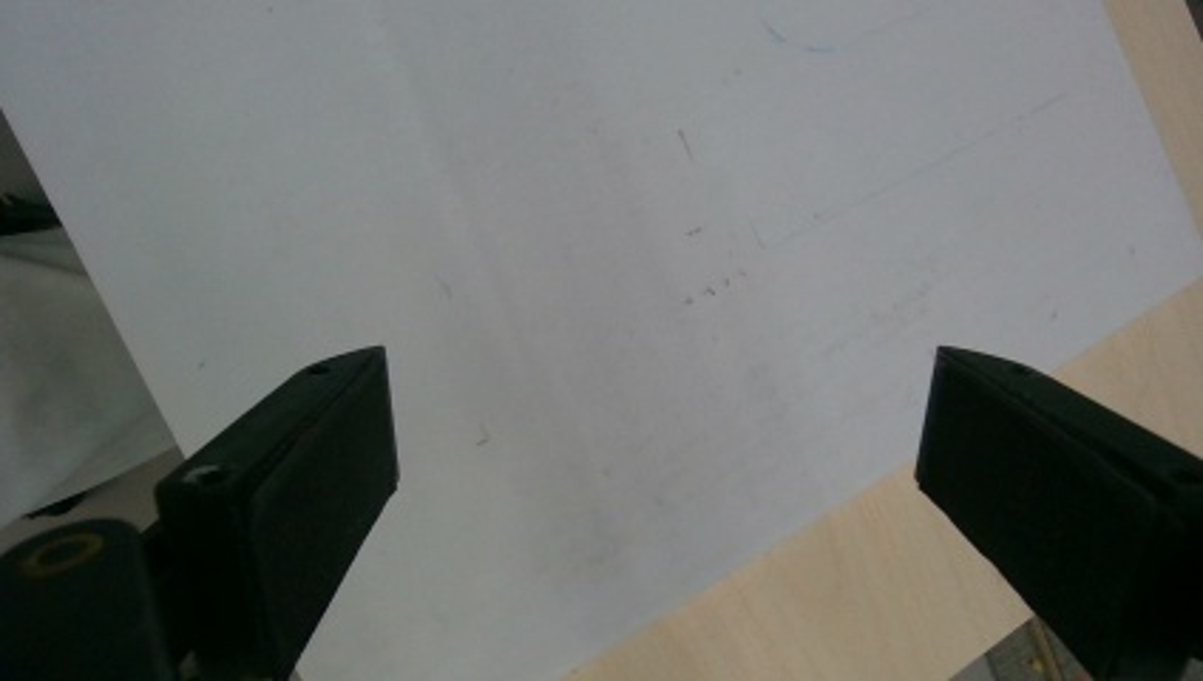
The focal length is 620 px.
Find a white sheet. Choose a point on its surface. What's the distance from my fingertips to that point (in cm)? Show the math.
Where the fingertips would meet: pixel (649, 376), depth ≈ 11.2 cm
White sheet: pixel (662, 211), depth ≈ 27.5 cm
Ahead = object depth - fingertip depth = 27.5 - 11.2 = 16.3 cm
Right of the fingertips ≈ 1.9 cm
Down from the fingertips ≈ -6.4 cm
Distance = √(ahead² + right² + down²) = √(16.3² + 1.9² + (-6.4)²) = 17.6 cm
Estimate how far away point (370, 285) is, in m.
0.247
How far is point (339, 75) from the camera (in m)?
0.248
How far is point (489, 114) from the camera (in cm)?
26.0
